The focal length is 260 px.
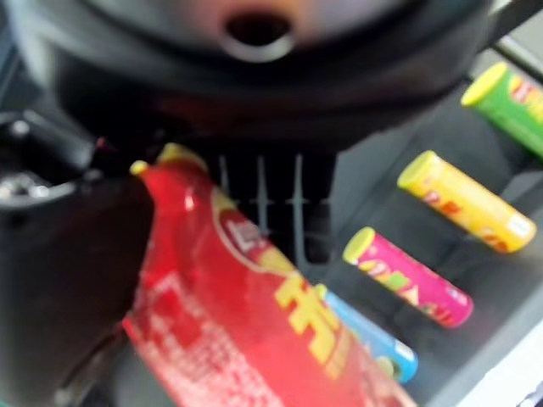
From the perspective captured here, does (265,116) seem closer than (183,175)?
Yes

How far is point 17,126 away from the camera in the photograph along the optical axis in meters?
0.062

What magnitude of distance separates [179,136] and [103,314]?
5.1cm

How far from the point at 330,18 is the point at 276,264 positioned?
0.225ft

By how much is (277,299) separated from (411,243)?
0.505 m

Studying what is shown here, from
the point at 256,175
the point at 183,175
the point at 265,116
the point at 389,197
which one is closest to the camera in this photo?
the point at 265,116

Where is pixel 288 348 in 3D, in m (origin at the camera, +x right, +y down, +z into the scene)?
(0.005, 0.041, 0.077)

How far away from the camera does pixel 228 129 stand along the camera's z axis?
0.219ft

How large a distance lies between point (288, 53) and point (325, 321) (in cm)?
7.9

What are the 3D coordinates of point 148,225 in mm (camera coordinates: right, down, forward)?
(-33, 3, 70)

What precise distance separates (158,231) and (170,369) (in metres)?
0.042

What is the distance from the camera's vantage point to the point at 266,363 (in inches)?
2.95

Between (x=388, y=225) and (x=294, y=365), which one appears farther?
(x=388, y=225)

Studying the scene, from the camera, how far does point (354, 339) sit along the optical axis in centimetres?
9.3

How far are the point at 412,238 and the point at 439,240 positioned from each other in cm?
4.6

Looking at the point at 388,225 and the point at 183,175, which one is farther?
the point at 388,225

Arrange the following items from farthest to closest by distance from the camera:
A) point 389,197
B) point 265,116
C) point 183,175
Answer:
point 389,197, point 183,175, point 265,116

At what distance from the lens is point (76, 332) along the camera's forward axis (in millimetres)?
62

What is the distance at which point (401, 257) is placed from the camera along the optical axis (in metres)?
0.367

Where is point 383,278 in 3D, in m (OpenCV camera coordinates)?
(0.162, 0.095, 0.369)

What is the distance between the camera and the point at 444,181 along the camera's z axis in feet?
1.133

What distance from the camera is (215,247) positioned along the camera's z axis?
0.261ft

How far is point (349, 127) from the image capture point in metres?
0.064
